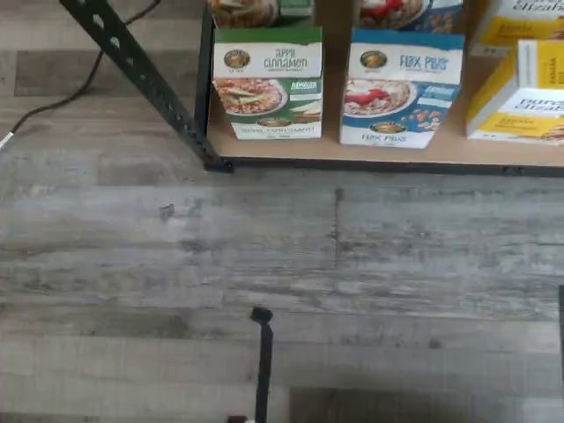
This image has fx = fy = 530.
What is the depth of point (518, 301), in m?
0.82
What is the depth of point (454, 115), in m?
0.79
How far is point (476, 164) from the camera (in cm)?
78.0
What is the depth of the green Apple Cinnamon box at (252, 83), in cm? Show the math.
Physical size ≈ 12.3 cm
Edge pixels: (214, 85), (322, 82)
Size in the image = √((322 - 214)² + (85 - 82)²) = 108 px
Distance = focal length · physical size / size in the image = 530 · 12.3 / 108 = 60.4 cm
